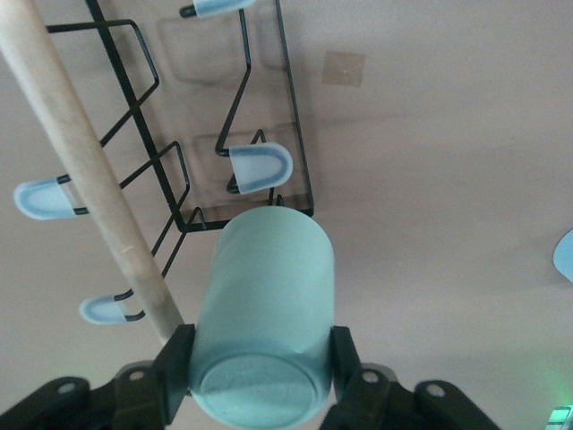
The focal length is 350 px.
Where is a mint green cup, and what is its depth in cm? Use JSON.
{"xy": [260, 371], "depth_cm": 12.9}
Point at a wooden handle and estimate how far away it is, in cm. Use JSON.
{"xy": [29, 49], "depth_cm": 9.9}
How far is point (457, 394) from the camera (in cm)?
10.3
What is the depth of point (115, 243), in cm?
13.5
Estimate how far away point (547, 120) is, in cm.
27.2
